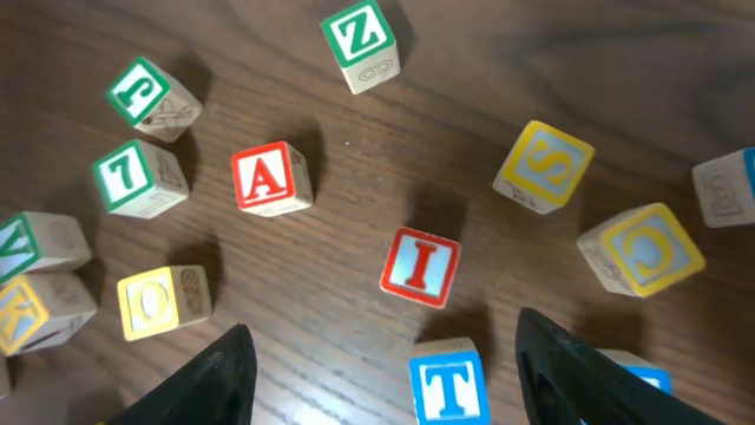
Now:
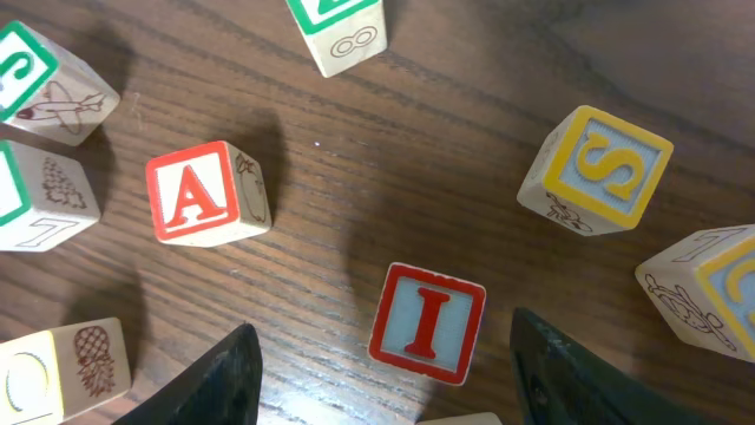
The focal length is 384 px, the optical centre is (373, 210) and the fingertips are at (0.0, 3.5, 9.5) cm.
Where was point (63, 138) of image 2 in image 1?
[164, 137]
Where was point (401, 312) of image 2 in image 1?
[403, 258]
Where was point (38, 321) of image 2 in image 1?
[145, 267]
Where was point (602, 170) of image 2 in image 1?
[543, 166]
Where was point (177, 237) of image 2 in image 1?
[252, 207]
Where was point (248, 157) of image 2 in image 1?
[298, 153]
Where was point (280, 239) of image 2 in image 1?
[319, 212]
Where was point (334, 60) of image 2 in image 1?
[361, 83]
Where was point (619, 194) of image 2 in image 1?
[555, 183]
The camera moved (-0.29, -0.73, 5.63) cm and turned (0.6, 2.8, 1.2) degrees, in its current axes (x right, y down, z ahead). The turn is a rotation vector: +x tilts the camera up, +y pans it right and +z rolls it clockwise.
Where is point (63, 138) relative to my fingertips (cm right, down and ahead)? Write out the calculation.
Same point in image 1: (164, 137)
Lens distortion: small
Corrected for the turn = (164, 137) rotated by (-0.6, -2.8, -1.2) degrees = (138, 144)
Shift in x = 138 − 63 = 75 px
Pixels from centre = 138 − 373 = -235 px
Depth = (focal length × move right − pixels from centre × move ahead) ÷ shift = (384 × (-0.29) − (-235) × 5.63) ÷ 75 = (-111.36 − (-1323.05)) ÷ 75 = 1211.69 ÷ 75 = 16.2 cm
Right of the camera ≈ -13.3 cm
Down from the camera ≈ -3.1 cm
Offset = (right, down, depth) − fingertips = (-13.3, -3.1, 16.2) − (0.0, 3.5, 9.5) = (-13.3, -6.6, 6.7) cm
Between the fingers? no
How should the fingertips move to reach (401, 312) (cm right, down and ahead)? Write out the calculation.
Same point in image 1: (403, 258)
Lens distortion: small
Corrected for the turn = (403, 258) rotated by (-0.6, -2.8, -1.2) degrees = (385, 262)
Shift in y = 262 − 312 = -50 px
Pixels from centre = 262 − 210 = 52 px
Depth = (focal length × move down − pixels from centre × move ahead) ÷ shift = (384 × (-0.73) − 52 × 5.63) ÷ (-50) = (-280.32 − 292.76) ÷ (-50) = -573.08 ÷ (-50) = 11.5 cm
Right of the camera = (x − centre x) × depth ÷ focal length = (401 − 373) × 11.5 ÷ 384 = 0.8 cm
Down from the camera = (y − centre y) × depth ÷ focal length = (312 − 210) × 11.5 ÷ 384 = 3.1 cm
Offset = (right, down, depth) − fingertips = (0.8, 3.1, 11.5) − (0.0, 3.5, 9.5) = (0.8, -0.4, 2.0) cm
Between the fingers? no
